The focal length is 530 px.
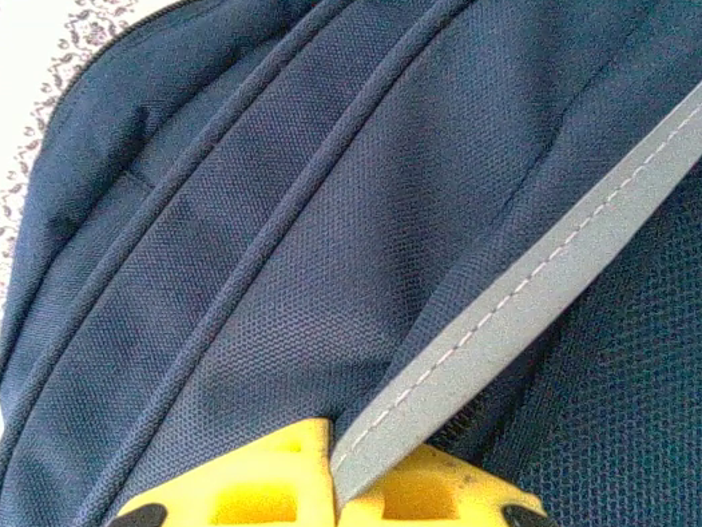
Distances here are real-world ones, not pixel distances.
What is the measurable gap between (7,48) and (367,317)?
715 mm

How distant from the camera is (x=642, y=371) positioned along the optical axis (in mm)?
93

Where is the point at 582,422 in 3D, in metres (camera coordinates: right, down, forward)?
(0.039, 0.027, 0.090)

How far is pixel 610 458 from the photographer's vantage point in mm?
90

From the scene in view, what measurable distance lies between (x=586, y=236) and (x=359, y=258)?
4.1 cm

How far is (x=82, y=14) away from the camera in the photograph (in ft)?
2.117

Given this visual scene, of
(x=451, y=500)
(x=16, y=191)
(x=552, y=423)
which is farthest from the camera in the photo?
(x=16, y=191)

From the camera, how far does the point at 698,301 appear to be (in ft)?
0.309

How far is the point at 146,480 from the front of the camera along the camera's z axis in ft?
0.323

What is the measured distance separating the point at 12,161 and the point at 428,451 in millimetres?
732

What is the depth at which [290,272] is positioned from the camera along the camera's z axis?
10.3 centimetres

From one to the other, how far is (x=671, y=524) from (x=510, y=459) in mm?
29

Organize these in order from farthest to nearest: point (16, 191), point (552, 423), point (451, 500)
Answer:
point (16, 191) → point (552, 423) → point (451, 500)

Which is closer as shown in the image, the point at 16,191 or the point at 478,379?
the point at 478,379

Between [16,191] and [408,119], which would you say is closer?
[408,119]

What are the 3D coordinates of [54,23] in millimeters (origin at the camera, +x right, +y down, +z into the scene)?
(-371, -300, 631)

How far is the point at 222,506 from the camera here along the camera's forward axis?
2.71 inches

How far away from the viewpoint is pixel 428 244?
0.336 feet

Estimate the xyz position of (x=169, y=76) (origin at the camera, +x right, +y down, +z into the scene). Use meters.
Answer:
(-0.048, -0.049, 0.136)

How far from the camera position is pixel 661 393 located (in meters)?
0.092

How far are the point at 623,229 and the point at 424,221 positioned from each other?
0.121ft

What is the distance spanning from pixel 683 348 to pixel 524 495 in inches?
1.84
